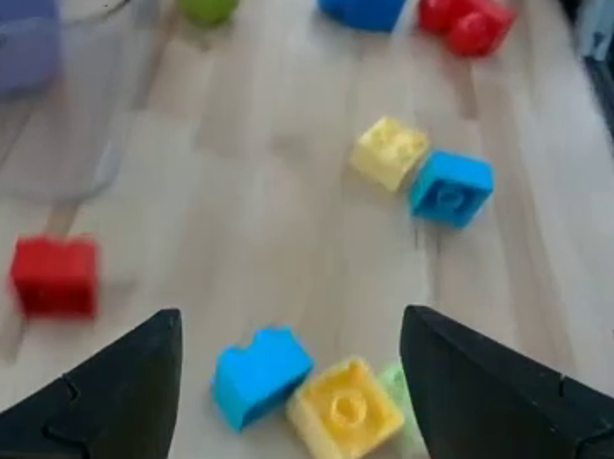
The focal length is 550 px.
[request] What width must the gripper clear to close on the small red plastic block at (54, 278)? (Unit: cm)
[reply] 3.3
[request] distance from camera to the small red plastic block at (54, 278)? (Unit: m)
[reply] 0.206
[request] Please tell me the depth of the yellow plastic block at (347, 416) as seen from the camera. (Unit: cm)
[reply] 20.8
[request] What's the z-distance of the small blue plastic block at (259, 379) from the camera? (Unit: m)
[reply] 0.197
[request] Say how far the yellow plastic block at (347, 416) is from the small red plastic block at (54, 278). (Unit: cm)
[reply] 12.3
